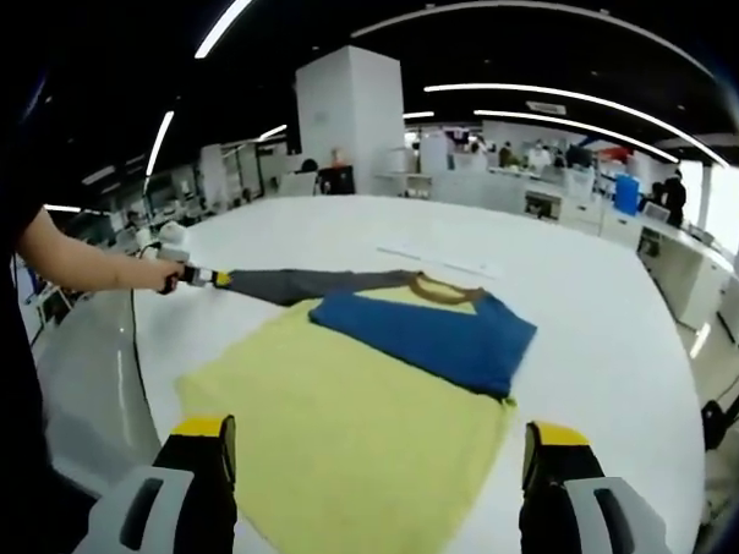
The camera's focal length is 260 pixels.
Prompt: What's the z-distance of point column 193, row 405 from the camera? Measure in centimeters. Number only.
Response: 24.4

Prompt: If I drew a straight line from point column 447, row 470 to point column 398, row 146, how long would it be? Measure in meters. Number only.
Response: 3.484

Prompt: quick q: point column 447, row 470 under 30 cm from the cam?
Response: Yes

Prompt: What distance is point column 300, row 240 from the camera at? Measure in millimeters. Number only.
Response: 762

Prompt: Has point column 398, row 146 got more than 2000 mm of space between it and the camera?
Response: Yes

